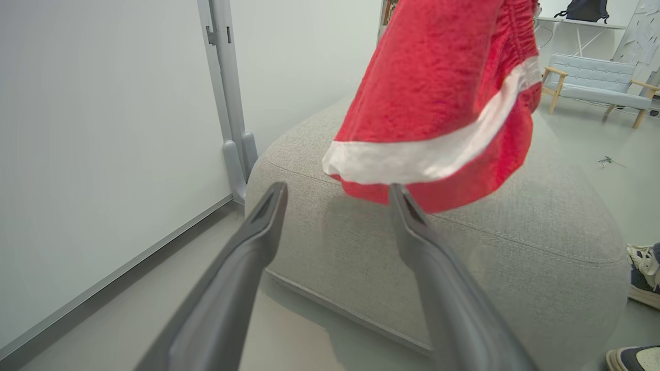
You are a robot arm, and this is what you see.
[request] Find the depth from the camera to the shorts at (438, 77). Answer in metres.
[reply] 0.158 m
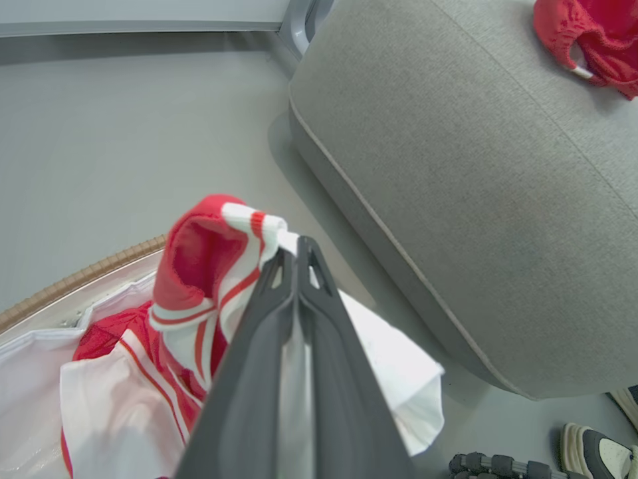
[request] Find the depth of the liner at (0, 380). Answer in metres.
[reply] 0.197 m
